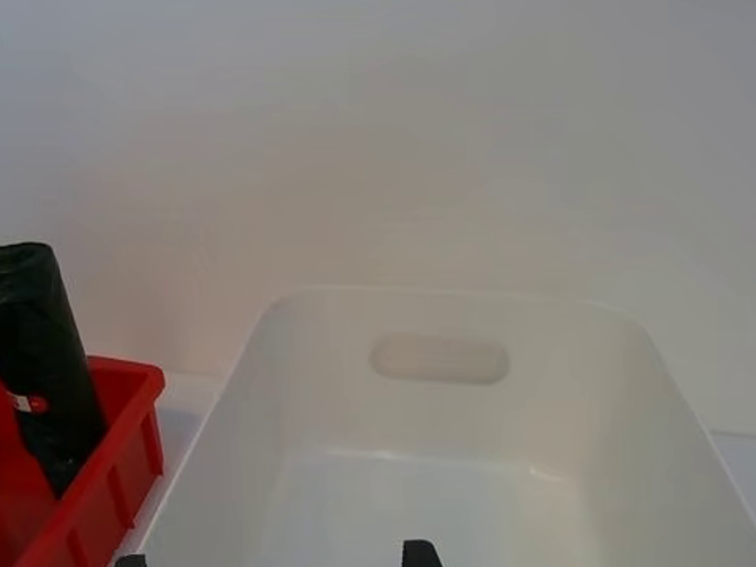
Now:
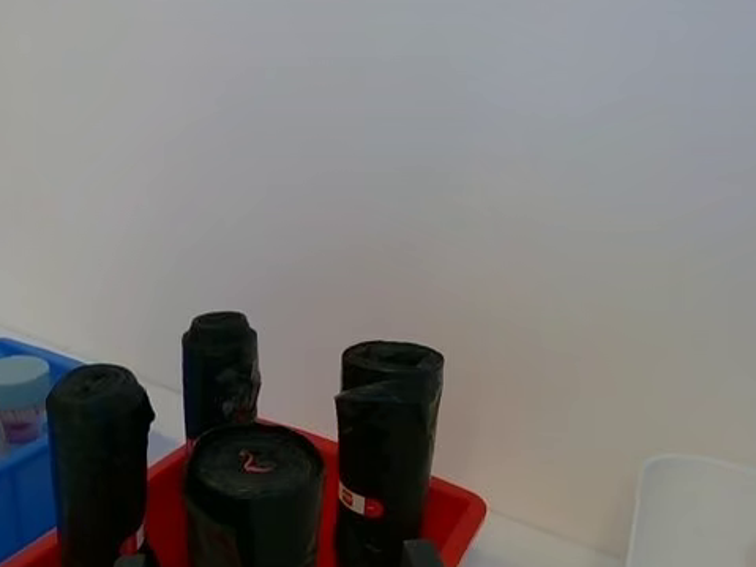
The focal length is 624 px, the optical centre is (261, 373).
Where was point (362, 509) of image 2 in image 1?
[28, 407]
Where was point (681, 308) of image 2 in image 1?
[293, 157]
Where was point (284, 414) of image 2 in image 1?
hidden
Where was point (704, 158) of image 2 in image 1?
[269, 13]
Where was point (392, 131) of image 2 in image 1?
[1, 25]
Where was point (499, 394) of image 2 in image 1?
[181, 269]
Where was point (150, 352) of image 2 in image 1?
out of view
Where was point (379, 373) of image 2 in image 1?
out of view
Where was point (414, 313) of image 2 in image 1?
[86, 209]
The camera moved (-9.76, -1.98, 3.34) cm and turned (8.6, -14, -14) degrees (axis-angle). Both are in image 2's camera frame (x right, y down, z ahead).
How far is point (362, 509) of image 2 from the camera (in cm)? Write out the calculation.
Match in image 1: (28, 407)
Lens distortion: small
With the camera's turn undone = (28, 407) rotated by (-8.6, 14, 14) degrees = (175, 460)
Disparity in x = 175 - 362 = -187 px
Pixels from centre = 175 - 261 = -86 px
Depth = (focal length * move right - pixels from centre * move ahead) / disparity = (624 * (-9.76) - (-86) * 3.34) / (-187) = (-6090.24 - (-287.24)) / (-187) = -5803 / (-187) = 31.0 cm
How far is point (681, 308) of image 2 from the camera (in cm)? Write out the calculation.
Match in image 1: (293, 157)
Lens distortion: small
With the camera's turn undone = (293, 157) rotated by (-8.6, 14, 14) degrees = (487, 281)
Disparity in x = 487 - 681 = -194 px
Pixels from centre = 487 - 261 = 226 px
Depth = (focal length * move right - pixels from centre * move ahead) / disparity = (624 * (-9.76) - 226 * 3.34) / (-194) = (-6090.24 - 754.84) / (-194) = -6845.08 / (-194) = 35.3 cm
